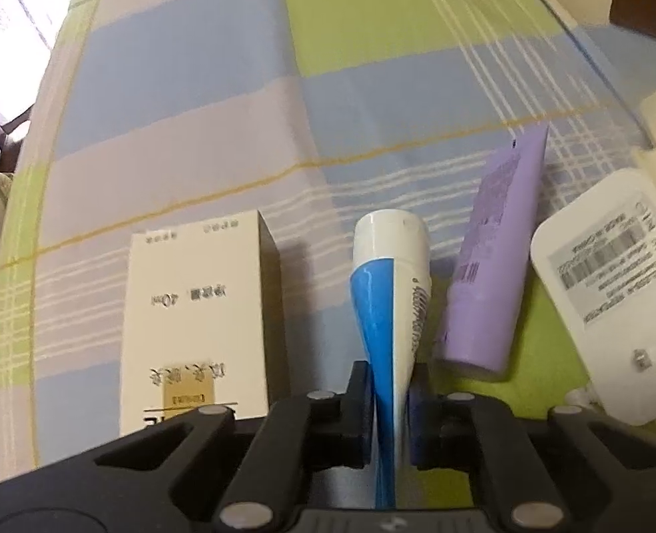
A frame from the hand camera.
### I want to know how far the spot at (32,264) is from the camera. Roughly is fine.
25 centimetres or so.

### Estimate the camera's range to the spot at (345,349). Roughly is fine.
The spot at (345,349) sits about 20 centimetres away.

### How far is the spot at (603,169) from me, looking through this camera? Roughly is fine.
Looks like 22 centimetres.

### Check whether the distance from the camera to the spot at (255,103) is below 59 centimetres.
yes

